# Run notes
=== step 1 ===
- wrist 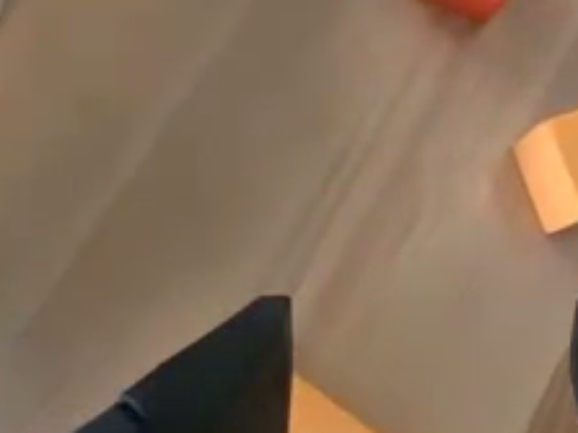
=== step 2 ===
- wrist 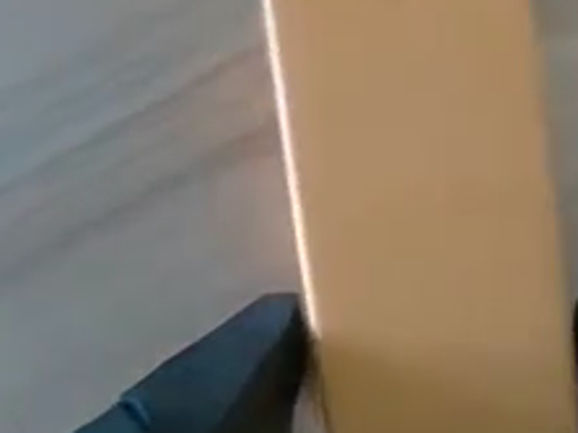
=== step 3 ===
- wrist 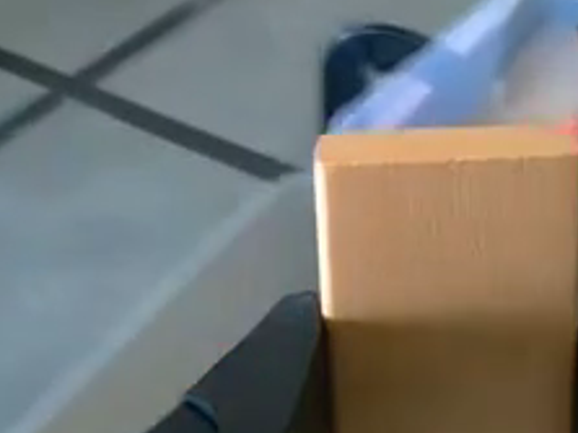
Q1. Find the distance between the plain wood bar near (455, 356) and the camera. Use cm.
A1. 9.9 centimetres

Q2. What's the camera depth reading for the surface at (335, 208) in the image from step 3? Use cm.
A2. 9.5 centimetres

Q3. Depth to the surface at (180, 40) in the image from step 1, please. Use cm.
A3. 25.5 centimetres

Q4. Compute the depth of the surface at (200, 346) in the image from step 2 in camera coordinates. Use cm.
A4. 8.9 centimetres

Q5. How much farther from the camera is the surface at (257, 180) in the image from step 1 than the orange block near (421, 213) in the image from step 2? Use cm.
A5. 15.5 centimetres

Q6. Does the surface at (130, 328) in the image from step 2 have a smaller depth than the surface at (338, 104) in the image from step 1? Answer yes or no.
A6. yes

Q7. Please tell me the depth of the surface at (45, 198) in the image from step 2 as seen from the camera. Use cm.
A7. 10.8 centimetres

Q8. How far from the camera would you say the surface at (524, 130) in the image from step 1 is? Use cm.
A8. 25.6 centimetres

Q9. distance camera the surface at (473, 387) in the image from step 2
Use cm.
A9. 9.5 centimetres

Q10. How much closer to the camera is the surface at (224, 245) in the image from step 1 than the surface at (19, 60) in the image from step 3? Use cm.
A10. 209.0 centimetres

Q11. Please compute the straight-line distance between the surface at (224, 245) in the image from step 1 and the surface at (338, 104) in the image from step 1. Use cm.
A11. 5.4 centimetres

